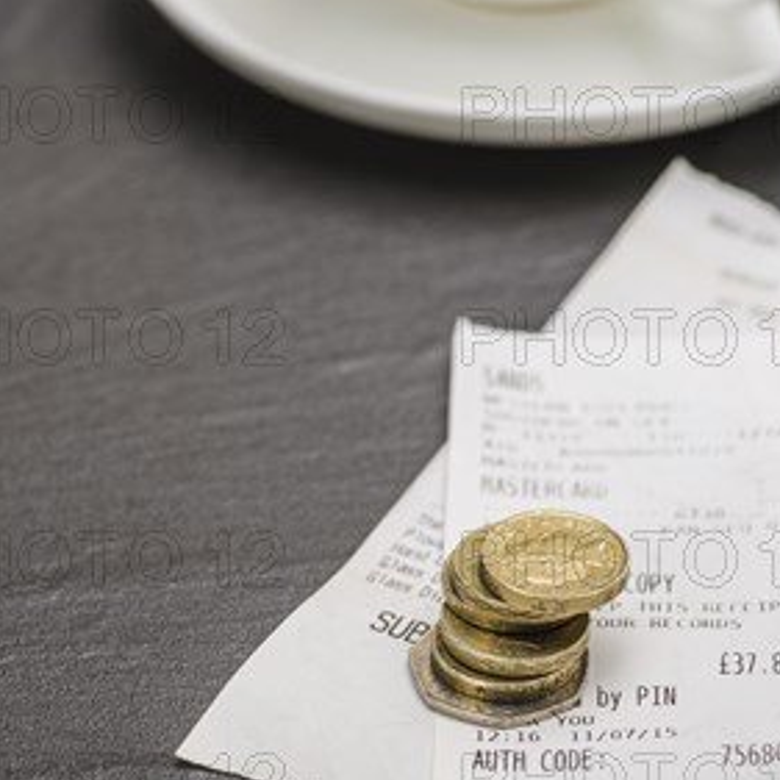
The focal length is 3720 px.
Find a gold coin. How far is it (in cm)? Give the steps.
Location: (484, 706)
Edges: (414, 681), (575, 706)
Apparent size = √((575 - 414)² + (706 - 681)²) = 163 px
Physical size ≈ 2.5 cm
Depth = focal length · physical size / apparent size = 3720 · 2.5 / 163 = 57.1 cm
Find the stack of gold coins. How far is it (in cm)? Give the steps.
Location: (517, 617)
Edges: (451, 714), (589, 517)
Apparent size = √((589 - 451)² + (714 - 517)²) = 241 px
Physical size ≈ 3.6 cm
Depth = focal length · physical size / apparent size = 3720 · 3.6 / 241 = 55.6 cm
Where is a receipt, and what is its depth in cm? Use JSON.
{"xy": [689, 562], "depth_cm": 58.4}
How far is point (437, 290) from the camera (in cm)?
64.7
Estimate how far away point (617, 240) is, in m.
0.65
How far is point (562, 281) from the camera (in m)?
0.65
